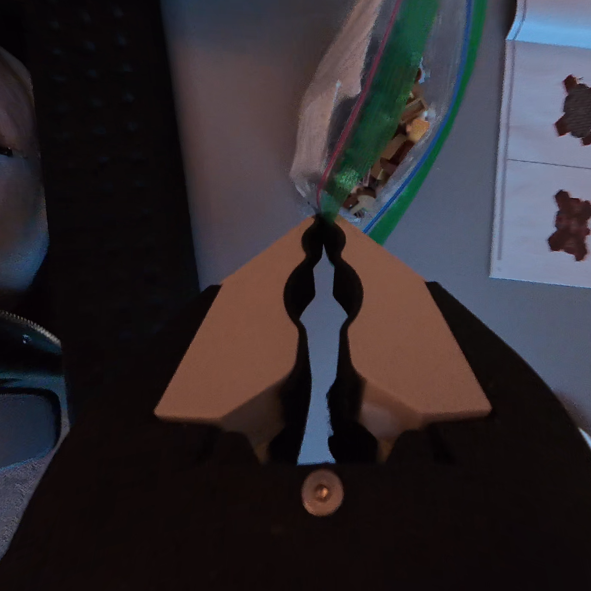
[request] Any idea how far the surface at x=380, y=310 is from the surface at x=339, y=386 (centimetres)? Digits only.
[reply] 20
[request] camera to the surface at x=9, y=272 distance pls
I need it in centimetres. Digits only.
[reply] 34
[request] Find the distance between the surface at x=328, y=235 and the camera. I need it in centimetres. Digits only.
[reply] 12
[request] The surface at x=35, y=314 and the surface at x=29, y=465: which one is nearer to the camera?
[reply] surface at x=35, y=314
